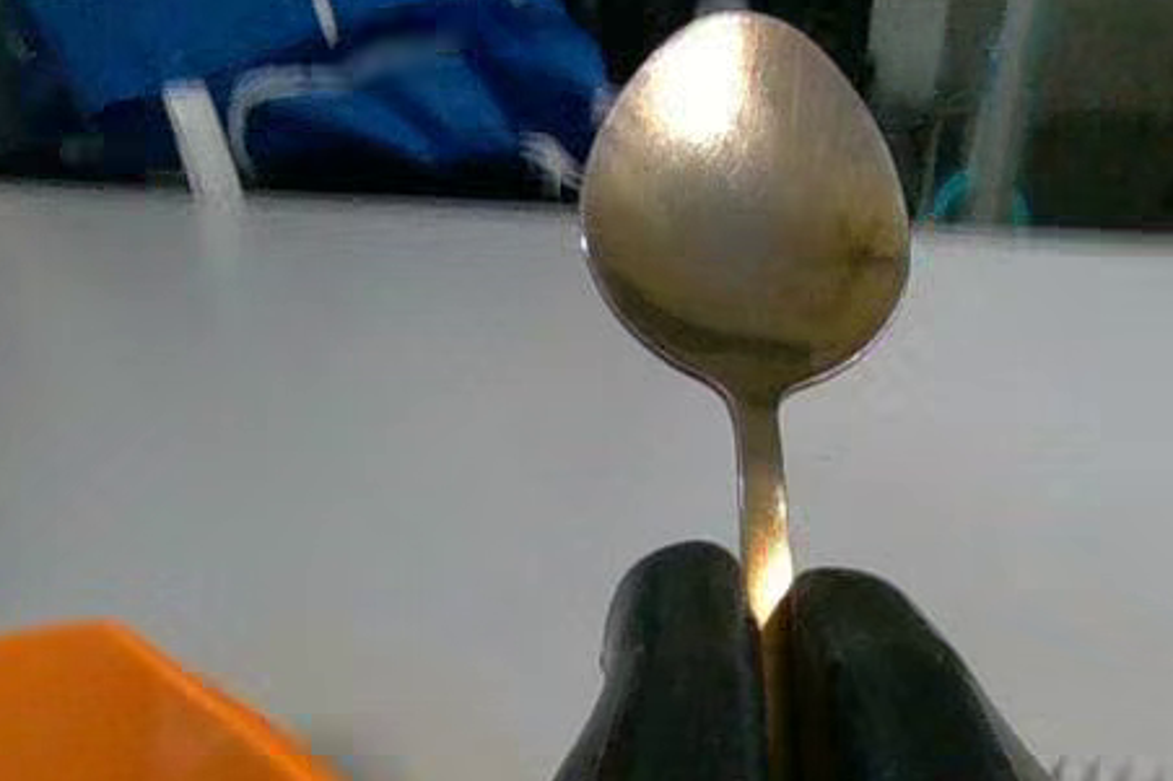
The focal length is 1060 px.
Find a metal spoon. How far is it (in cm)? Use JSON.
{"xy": [746, 224], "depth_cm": 12.9}
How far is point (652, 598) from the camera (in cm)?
8.7
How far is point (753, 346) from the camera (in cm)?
12.8
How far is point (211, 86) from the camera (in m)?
0.605
